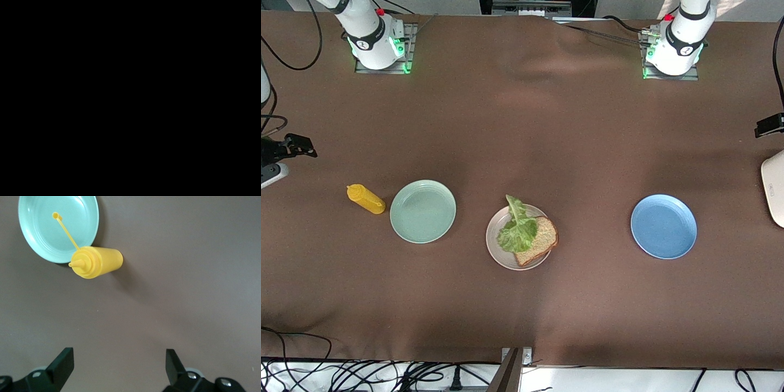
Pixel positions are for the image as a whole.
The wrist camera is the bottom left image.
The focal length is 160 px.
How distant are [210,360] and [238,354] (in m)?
0.06

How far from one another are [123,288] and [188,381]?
288 millimetres

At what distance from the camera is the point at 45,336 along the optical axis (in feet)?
1.50

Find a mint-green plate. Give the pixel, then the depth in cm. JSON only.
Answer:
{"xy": [36, 220], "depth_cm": 37.5}

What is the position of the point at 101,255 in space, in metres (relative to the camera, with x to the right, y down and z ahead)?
(-0.045, -0.058, 0.235)

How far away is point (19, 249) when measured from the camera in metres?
0.41

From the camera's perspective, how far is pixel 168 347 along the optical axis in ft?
1.25

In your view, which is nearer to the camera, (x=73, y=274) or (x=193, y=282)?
(x=193, y=282)

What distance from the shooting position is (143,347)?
0.40m

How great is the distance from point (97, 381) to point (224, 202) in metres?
0.53

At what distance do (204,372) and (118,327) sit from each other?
0.769ft

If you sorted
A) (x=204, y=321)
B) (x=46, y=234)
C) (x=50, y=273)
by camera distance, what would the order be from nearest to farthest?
1. (x=204, y=321)
2. (x=46, y=234)
3. (x=50, y=273)

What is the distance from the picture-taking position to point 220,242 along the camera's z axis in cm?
30.8

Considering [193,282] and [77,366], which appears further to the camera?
[77,366]

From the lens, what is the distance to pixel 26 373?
507mm

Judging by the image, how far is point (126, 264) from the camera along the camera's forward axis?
358 mm

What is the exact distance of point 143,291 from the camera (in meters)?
0.36

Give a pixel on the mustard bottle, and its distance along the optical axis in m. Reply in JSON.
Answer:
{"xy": [96, 262], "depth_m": 0.221}

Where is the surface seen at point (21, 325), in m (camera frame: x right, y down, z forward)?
(-0.328, 0.091, 0.466)
